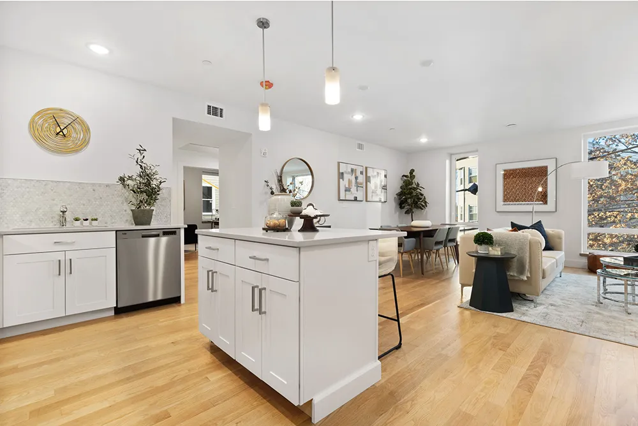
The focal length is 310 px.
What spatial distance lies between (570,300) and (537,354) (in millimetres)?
1777

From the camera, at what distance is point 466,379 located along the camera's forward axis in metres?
1.87

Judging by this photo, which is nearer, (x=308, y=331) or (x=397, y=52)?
(x=308, y=331)

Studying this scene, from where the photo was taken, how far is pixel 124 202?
3514 mm

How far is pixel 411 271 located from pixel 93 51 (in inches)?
199

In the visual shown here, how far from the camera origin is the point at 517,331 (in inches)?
103

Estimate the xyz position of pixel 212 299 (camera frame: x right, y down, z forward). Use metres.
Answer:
(-0.75, 0.61, 2.16)

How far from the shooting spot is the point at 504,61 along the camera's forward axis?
3.12 metres

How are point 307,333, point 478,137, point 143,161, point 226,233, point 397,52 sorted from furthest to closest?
point 478,137, point 143,161, point 397,52, point 226,233, point 307,333

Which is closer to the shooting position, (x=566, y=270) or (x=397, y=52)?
(x=397, y=52)

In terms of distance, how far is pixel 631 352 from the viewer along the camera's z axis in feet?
7.26

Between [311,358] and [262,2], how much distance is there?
2.44m

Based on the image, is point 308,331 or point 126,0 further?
point 126,0

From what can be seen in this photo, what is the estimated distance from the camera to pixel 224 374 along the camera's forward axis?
1946 millimetres

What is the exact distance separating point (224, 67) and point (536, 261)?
3906mm

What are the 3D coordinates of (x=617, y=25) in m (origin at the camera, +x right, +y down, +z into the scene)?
(2.47, -1.55, 2.52)

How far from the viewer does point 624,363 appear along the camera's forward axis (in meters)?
2.07

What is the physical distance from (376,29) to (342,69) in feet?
2.44

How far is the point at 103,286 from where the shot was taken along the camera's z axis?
118 inches

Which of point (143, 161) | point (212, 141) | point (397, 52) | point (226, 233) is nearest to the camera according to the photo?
point (226, 233)

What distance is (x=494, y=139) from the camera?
651cm

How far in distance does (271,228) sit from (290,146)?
360 centimetres

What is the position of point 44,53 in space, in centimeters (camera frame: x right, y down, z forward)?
(-268, -157, 299)
